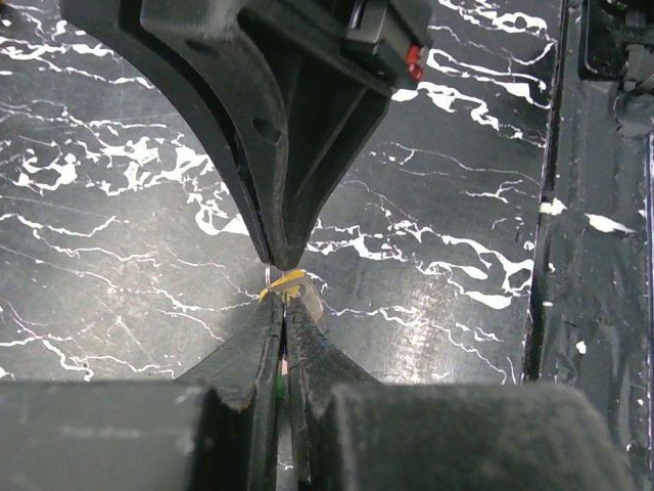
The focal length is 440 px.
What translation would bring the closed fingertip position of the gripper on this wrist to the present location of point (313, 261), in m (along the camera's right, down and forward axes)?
(0.006, -0.009, 0.129)

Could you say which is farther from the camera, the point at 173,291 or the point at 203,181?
the point at 203,181

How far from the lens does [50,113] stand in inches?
12.29

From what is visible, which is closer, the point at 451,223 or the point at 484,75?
the point at 451,223

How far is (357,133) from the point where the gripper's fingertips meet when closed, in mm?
68

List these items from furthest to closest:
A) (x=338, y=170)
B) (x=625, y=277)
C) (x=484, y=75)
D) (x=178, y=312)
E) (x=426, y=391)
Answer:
(x=484, y=75) > (x=625, y=277) > (x=178, y=312) > (x=338, y=170) > (x=426, y=391)

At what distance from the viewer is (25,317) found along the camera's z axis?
247 mm

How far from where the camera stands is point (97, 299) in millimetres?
256

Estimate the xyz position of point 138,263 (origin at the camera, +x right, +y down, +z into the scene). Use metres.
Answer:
(-0.118, 0.011, 0.267)

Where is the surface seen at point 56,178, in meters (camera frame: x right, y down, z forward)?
(-0.186, -0.046, 0.289)

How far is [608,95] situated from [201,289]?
1.122 feet

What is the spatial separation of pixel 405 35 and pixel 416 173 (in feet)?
0.607

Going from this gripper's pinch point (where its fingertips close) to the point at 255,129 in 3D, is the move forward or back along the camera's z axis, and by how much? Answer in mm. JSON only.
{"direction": "back", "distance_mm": 29}

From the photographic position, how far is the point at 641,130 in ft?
1.132

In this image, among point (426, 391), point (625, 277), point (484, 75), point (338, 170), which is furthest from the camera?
point (484, 75)

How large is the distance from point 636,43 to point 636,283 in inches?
8.21

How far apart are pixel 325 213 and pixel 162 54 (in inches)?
7.73

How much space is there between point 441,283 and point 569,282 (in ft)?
0.270

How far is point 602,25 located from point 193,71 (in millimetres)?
404

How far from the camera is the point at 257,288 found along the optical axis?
0.267 meters

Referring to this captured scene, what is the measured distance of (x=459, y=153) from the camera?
323mm

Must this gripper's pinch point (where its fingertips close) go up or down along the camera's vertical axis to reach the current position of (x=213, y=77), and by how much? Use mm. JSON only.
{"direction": "up", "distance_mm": 58}

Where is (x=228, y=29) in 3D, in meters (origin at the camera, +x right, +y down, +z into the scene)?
(-0.018, -0.040, 0.080)

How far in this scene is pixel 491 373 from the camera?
25.7cm

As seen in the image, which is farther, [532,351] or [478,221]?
[478,221]

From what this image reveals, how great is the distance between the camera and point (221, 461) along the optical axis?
0.136 ft

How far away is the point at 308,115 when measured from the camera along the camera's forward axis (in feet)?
0.485
